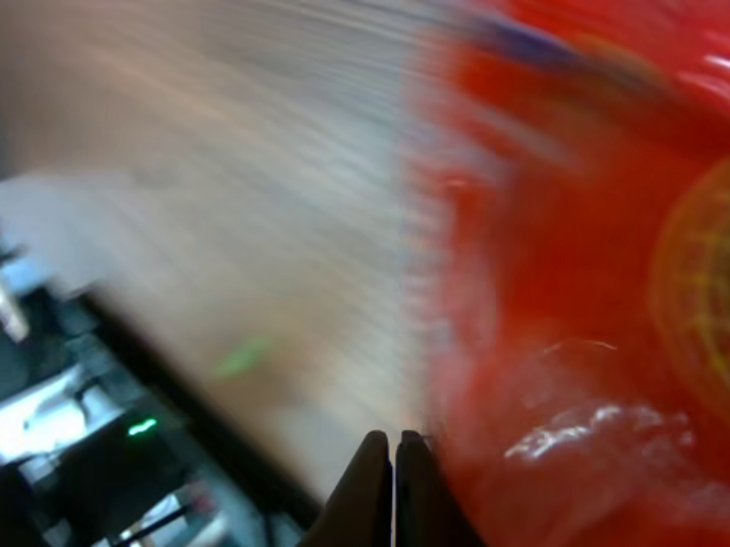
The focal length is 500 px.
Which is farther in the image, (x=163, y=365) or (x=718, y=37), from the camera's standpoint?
(x=163, y=365)

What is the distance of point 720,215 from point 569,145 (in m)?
0.03

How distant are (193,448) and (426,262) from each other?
0.770 ft

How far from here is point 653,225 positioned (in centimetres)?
9.1

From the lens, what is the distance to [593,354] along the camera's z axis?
111mm

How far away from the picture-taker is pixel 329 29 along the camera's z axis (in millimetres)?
122

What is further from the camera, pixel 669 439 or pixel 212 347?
pixel 212 347

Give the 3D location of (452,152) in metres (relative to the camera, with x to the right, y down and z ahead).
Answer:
(0.020, -0.028, 0.113)

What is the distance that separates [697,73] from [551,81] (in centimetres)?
2.4

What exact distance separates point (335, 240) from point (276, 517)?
0.630ft

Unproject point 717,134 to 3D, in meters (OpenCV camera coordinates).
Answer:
(0.058, -0.023, 0.077)

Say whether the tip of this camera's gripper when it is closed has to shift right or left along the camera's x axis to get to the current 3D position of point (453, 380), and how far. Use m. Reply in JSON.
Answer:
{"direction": "right", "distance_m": 0.022}

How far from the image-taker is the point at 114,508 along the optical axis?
0.938 ft

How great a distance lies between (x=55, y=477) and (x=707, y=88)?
1.140 feet

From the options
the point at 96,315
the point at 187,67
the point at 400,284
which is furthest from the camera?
the point at 96,315

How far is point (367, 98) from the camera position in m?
0.12

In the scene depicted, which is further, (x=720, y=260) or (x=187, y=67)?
(x=187, y=67)

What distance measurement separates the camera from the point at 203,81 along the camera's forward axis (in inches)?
6.71

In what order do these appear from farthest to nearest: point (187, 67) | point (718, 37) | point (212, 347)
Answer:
point (212, 347)
point (187, 67)
point (718, 37)

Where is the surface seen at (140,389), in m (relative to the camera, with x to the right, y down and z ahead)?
(-0.150, 0.078, 0.340)

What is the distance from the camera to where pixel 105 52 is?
21.0cm

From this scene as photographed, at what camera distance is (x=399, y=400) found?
176 mm

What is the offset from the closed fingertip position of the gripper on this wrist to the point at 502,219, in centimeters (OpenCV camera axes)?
(2.6, -4.7, 1.8)

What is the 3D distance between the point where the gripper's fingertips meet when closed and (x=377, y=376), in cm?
8.4

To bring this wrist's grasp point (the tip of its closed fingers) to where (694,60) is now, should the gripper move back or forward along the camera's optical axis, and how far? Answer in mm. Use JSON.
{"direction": "back", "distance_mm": 20}

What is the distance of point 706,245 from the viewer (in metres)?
0.09

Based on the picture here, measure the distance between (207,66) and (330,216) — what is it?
0.07 metres
